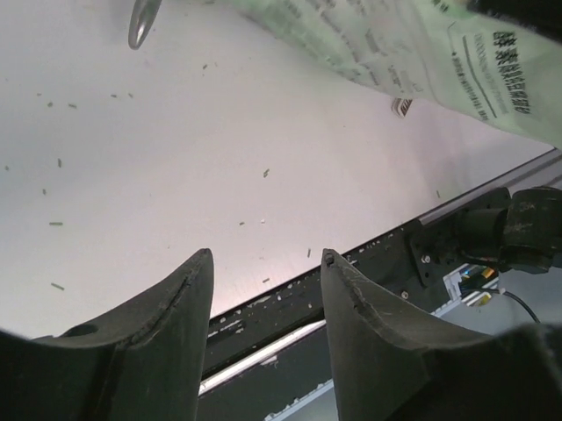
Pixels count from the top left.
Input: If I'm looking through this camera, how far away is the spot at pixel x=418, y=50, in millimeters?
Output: 246 millimeters.
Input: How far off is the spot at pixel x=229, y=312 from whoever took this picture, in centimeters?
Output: 38.4 centimeters.
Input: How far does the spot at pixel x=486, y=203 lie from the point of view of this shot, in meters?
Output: 0.528 meters.
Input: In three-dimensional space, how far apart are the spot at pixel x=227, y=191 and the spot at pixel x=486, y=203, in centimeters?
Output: 36.8 centimeters.
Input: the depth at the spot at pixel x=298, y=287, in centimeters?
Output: 41.7 centimeters.
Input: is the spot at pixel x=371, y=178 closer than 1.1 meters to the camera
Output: Yes.
